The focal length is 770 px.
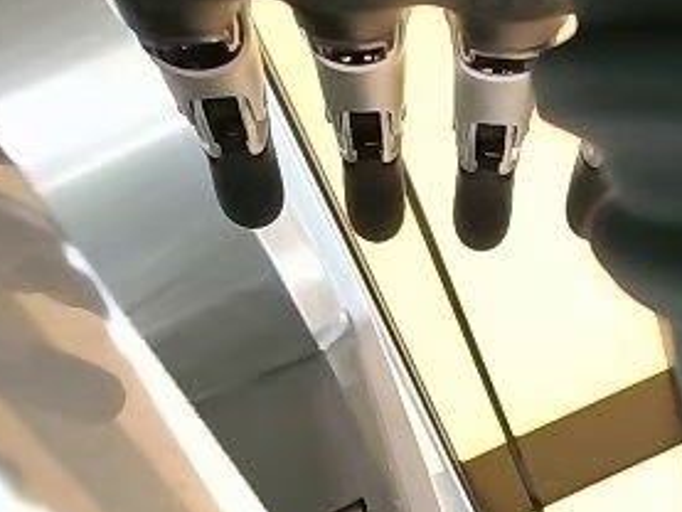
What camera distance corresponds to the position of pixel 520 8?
0.262 feet

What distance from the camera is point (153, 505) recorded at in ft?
0.312

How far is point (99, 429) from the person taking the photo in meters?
0.097

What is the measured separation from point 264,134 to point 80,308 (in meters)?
0.079

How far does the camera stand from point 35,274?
0.389 feet

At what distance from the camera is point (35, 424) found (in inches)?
3.86

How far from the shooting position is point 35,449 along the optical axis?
0.096m

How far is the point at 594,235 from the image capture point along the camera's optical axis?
5.7 centimetres

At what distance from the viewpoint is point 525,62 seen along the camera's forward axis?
5.80 inches

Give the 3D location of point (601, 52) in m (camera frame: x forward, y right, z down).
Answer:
(0.056, 0.019, -0.014)

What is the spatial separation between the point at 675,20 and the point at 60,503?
8.2cm

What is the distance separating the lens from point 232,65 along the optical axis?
0.149m

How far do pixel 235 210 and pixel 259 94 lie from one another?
1.35 inches

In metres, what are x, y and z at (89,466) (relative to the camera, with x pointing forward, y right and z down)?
(0.095, -0.030, 0.026)

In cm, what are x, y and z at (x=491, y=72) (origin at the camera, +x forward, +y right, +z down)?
(15.2, 2.9, -3.4)
